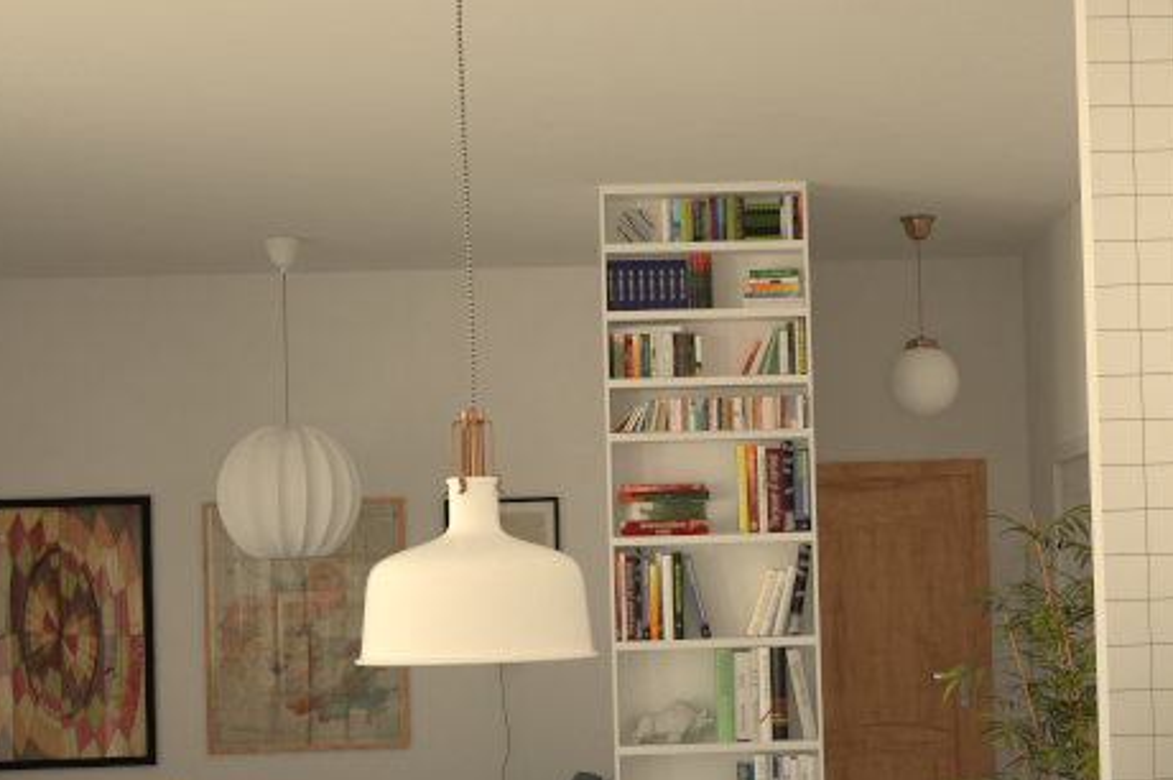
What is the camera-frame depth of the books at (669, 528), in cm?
782.8
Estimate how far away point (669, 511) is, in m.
7.807
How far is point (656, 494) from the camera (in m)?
7.835
